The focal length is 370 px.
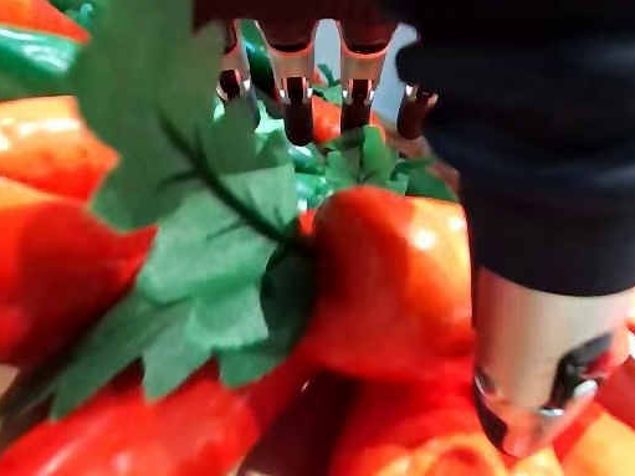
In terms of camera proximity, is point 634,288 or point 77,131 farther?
point 77,131

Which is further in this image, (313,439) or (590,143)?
(313,439)

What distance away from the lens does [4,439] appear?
0.09 meters

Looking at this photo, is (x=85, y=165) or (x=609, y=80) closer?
(x=609, y=80)

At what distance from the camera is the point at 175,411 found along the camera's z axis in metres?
0.09

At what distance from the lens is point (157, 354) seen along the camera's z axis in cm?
9.5

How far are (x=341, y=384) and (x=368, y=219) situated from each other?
64 mm

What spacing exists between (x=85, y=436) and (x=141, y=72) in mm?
73

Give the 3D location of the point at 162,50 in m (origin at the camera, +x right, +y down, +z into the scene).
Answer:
(-0.031, -0.037, 0.075)

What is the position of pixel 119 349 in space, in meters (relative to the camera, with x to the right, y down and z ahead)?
(-0.049, 0.028, 0.096)

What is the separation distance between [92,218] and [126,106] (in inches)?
1.55

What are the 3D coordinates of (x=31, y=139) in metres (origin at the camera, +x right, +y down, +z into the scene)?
(-0.080, -0.028, 0.109)

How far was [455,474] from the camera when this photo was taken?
8.0cm

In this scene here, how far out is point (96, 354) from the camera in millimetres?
95

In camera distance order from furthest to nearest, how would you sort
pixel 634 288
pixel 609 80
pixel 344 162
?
1. pixel 344 162
2. pixel 634 288
3. pixel 609 80

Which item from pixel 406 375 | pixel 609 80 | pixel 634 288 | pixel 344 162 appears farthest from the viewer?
pixel 344 162

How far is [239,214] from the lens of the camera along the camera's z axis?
10.0cm

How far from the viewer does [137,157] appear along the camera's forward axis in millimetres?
80

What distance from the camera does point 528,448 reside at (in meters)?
0.08

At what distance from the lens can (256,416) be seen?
0.10 meters

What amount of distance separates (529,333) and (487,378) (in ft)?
0.05
